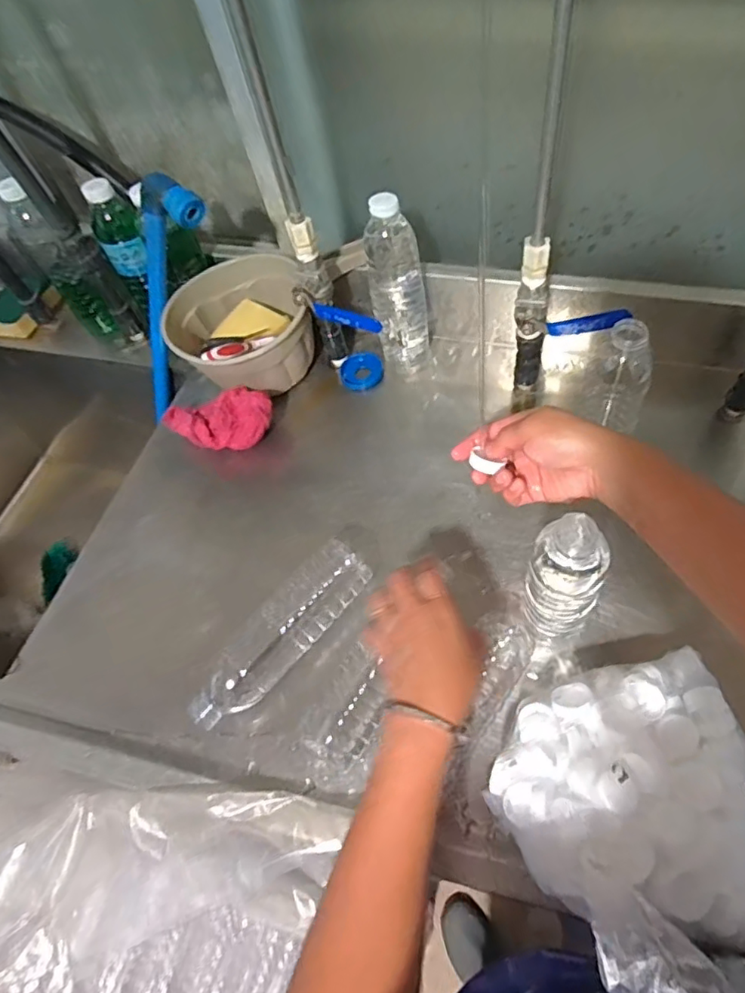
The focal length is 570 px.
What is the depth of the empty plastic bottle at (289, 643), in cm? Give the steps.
Edges: (361, 553), (194, 724)
Real size ≈ 23.4 cm
Size in the image = √((361 − 194)² + (724 − 553)²) = 239 px
Depth = focal length × real size ÷ size in the image = 570 × 23.4 ÷ 239 = 55.8 cm
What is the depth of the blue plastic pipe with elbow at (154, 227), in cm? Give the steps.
Edges: (144, 177), (160, 421)
Real size ≈ 29.8 cm
Size in the image = √((160 − 144)² + (421 − 177)²) = 245 px
Depth = focal length × real size ÷ size in the image = 570 × 29.8 ÷ 245 = 69.3 cm
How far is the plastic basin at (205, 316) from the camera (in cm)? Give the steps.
Edges: (162, 324), (313, 324)
Real size ≈ 19.3 cm
Size in the image = 313 − 162 = 151 px
Depth = focal length × real size ÷ size in the image = 570 × 19.3 ÷ 151 = 72.9 cm
